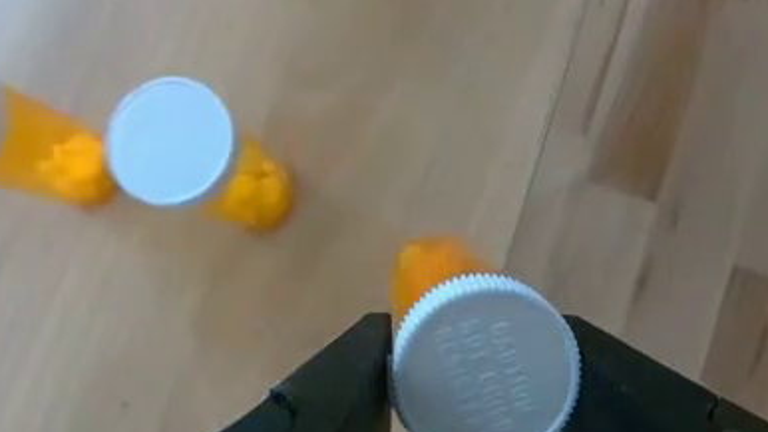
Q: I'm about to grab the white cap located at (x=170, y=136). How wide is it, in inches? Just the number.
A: 1.0
